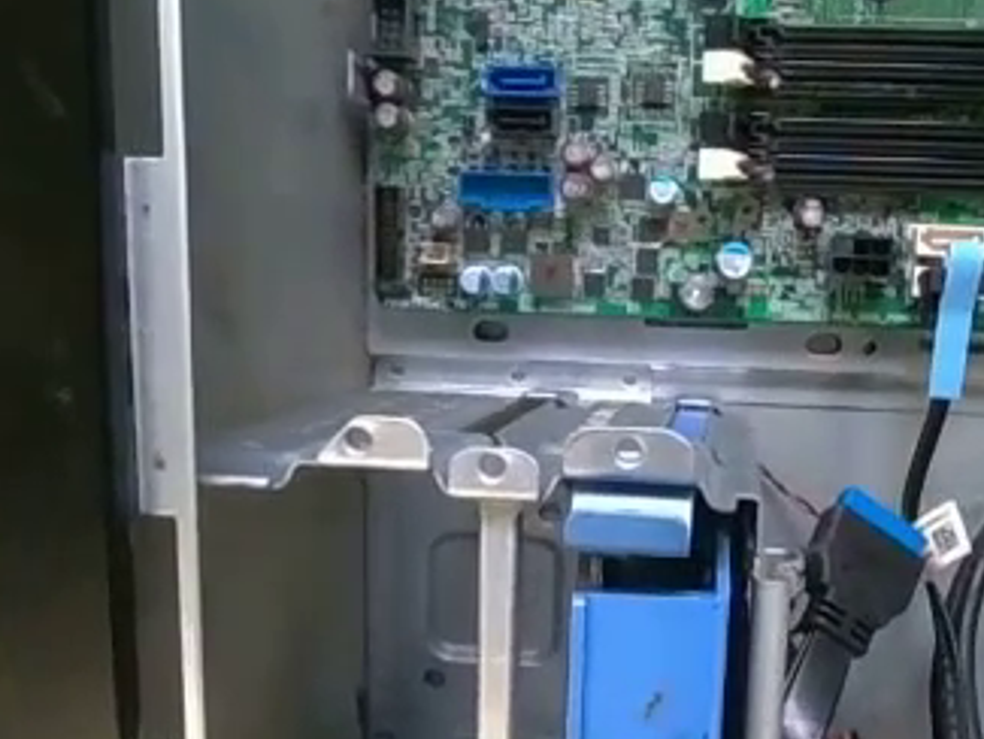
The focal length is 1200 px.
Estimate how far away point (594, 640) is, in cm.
16.6
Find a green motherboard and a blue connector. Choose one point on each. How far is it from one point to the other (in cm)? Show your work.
Green motherboard: pixel (713, 65), depth ≈ 26.8 cm
Blue connector: pixel (513, 192), depth ≈ 29.2 cm
Difference in the image plane ≈ 5.1 cm
Depth difference = 29.2 − 26.8 = 2.4 cm
Straight-line distance = √(difference in the image plane² + depth difference²) = √(5.1² + 2.4²) = 5.6 cm
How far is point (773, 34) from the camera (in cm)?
27.4
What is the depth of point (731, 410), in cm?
31.0
